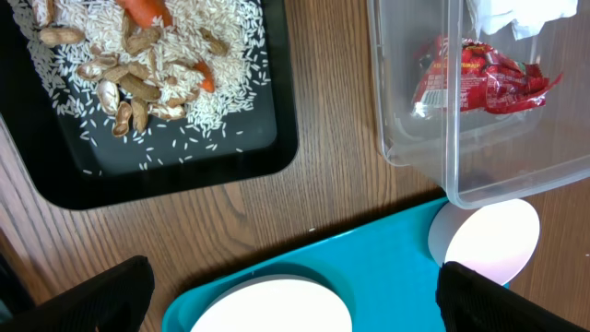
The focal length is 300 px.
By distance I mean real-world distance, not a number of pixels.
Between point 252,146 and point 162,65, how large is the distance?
96mm

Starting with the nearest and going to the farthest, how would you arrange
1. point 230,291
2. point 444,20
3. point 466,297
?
point 466,297 → point 444,20 → point 230,291

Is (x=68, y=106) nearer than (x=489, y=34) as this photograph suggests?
Yes

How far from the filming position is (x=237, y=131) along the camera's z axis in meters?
0.260

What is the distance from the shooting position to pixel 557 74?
319 mm

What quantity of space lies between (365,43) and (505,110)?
14.3 cm

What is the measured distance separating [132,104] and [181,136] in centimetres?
4.3

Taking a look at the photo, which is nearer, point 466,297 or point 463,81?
point 466,297

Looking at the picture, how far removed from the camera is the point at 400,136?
11.56 inches

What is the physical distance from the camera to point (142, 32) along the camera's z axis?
0.204 m

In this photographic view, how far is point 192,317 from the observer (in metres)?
0.309

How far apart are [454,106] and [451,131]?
0.63 inches

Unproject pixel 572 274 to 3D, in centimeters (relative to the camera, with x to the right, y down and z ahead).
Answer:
(42.7, 16.6, 45.8)

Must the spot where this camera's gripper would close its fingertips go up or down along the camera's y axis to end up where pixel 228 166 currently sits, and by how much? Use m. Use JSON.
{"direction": "up", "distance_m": 0.034}

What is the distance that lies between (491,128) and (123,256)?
0.391 meters

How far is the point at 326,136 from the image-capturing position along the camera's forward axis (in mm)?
284

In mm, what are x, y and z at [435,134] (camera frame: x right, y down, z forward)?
(110, -26, 236)

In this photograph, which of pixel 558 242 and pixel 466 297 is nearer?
pixel 466 297

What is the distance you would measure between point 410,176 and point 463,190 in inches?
4.07

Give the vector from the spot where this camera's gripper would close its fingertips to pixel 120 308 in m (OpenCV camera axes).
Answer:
(-0.046, 0.004, -0.016)

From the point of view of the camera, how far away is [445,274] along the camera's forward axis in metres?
0.091

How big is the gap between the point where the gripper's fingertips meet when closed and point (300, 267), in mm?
240

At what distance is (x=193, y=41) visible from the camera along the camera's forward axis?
0.702ft

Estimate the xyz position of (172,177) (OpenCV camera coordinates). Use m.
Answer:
(-0.105, 0.009, 0.252)

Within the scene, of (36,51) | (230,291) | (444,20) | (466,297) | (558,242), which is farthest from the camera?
(558,242)

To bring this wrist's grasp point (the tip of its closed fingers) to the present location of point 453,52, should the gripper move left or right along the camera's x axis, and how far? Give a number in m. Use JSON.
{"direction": "right", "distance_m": 0.097}

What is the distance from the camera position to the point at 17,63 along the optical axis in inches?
7.88
